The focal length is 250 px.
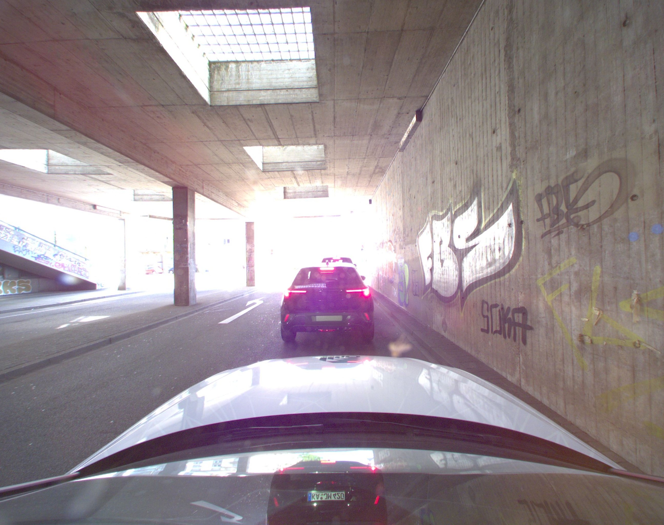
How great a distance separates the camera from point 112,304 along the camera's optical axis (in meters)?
10.2

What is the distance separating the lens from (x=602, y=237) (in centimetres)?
192

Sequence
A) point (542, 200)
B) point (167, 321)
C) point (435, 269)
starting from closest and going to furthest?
point (542, 200)
point (435, 269)
point (167, 321)

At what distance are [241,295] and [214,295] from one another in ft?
3.83

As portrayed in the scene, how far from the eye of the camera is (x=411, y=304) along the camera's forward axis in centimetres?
672

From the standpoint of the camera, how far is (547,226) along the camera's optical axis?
2398 millimetres

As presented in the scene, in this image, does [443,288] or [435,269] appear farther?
[435,269]

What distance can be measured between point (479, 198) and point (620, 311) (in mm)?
2119

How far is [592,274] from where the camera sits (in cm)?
201

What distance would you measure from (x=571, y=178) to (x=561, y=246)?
59cm

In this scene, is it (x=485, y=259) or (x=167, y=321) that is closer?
(x=485, y=259)

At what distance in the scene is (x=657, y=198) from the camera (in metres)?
1.59

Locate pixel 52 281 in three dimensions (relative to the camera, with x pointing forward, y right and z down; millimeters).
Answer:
(14766, -16879, 1202)

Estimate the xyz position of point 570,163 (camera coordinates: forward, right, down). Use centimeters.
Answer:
(216, 203, -83)

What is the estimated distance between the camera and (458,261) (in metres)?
4.13

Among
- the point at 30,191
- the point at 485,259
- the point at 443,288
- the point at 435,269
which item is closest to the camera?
the point at 485,259

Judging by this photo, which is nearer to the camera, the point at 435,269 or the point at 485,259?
the point at 485,259

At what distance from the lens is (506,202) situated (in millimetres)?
2942

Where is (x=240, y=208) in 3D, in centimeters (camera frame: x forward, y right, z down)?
(1332, -518, -280)

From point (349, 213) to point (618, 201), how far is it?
15.3 m

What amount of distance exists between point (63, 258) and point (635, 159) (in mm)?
20892

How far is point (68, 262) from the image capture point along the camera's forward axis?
13914mm

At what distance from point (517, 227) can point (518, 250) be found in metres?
0.26
